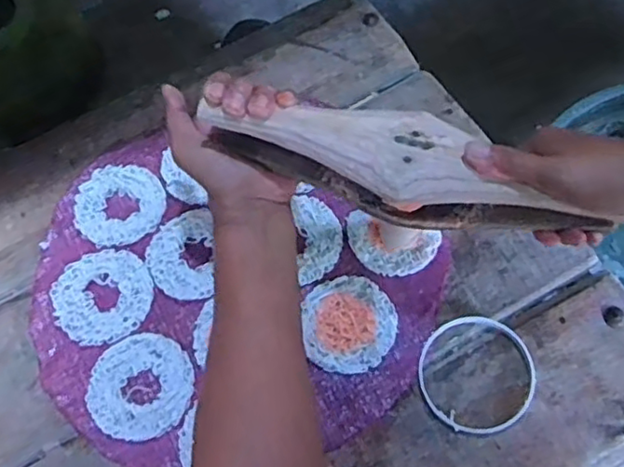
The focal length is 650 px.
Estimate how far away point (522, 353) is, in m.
0.509
